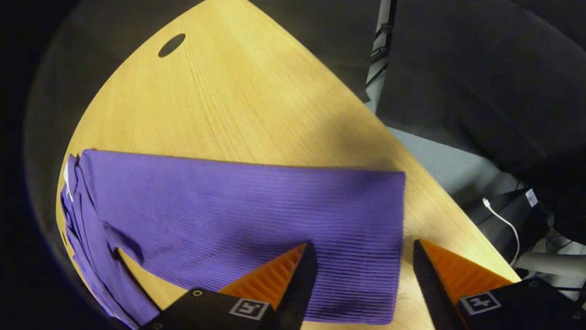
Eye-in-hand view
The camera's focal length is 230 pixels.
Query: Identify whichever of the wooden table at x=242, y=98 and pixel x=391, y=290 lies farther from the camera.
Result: The wooden table at x=242, y=98.
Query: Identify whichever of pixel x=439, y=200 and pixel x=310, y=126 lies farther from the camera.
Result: Pixel x=310, y=126.
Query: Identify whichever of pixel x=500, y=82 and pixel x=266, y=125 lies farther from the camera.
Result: Pixel x=500, y=82.
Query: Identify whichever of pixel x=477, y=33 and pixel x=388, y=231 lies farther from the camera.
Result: Pixel x=477, y=33.
